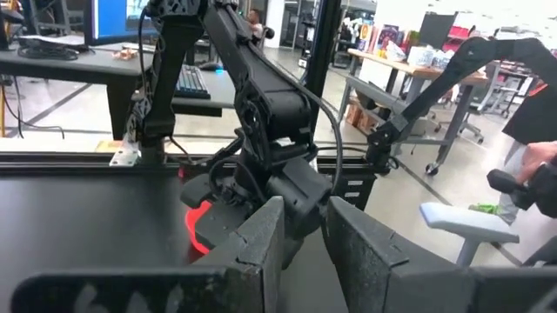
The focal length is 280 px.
closer to camera (the point at 47,103 vs the point at 365,249)	the point at 365,249
dist the point at 332,88 to the point at 258,145	4334 mm
the point at 398,211 vs the point at 332,88 nearer	the point at 398,211
depth to the point at 258,145	304 mm
lens-to-point at 312,296 distance	419 mm
range to the point at 75,50	1004 mm
